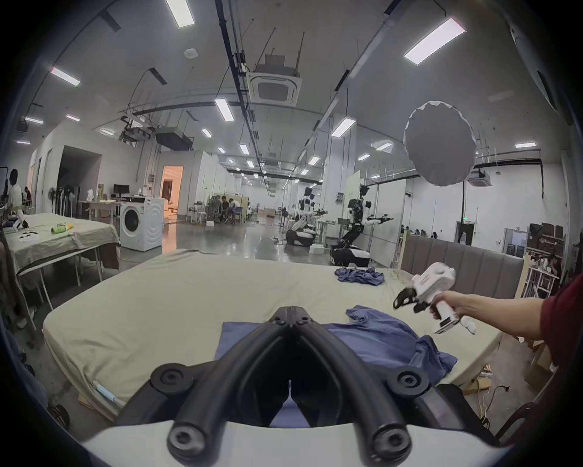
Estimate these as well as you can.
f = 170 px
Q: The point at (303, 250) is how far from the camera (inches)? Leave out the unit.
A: 160.1
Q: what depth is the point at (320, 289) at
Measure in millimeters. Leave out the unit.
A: 843
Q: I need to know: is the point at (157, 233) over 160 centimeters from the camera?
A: Yes.
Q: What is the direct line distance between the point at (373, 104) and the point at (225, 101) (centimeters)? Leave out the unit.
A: 482.9
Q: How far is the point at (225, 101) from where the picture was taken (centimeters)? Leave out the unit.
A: 317.5
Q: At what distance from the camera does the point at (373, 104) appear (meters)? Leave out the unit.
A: 4.465
